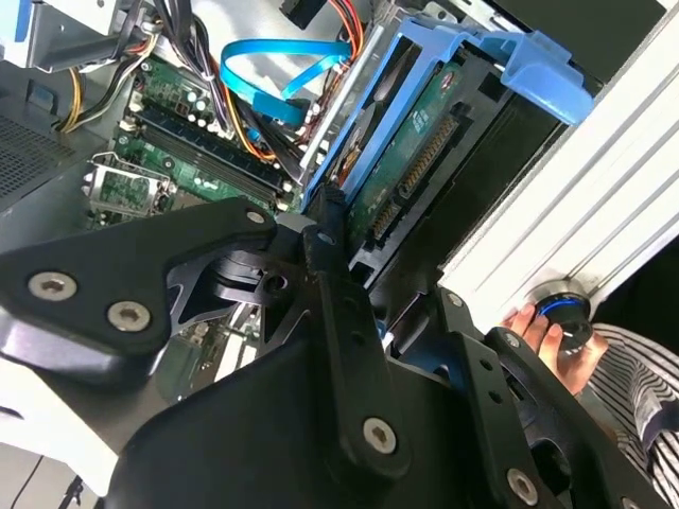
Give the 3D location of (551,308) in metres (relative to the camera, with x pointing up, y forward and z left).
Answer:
(-0.061, 0.458, -0.234)

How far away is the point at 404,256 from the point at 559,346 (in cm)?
39.8

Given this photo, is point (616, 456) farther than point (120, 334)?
Yes

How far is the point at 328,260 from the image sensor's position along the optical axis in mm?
109

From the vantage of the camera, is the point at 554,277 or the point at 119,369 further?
the point at 554,277

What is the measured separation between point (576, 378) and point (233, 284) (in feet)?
1.625

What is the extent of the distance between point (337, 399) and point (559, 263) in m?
0.463

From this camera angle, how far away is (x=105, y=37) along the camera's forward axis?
0.892ft

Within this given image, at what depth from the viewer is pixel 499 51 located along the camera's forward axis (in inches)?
4.23

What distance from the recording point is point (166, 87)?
355mm

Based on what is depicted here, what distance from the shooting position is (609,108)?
37.1 centimetres

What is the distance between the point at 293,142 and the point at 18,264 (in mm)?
277

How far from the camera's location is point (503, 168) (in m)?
0.113

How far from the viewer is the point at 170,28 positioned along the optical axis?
0.268 metres

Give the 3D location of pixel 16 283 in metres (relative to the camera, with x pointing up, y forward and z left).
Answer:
(-0.005, 0.062, 0.048)

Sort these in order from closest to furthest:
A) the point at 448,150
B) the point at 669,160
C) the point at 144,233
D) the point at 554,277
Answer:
1. the point at 144,233
2. the point at 448,150
3. the point at 669,160
4. the point at 554,277

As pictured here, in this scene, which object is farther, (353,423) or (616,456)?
(616,456)

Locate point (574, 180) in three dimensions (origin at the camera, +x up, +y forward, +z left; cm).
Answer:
(7.0, 40.9, -23.2)

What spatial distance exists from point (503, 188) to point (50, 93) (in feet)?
1.349

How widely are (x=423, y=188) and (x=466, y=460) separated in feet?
0.233

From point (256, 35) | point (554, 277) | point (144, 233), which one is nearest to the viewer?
point (144, 233)

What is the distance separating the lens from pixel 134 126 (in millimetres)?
358

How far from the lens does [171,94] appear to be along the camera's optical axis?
0.358 meters
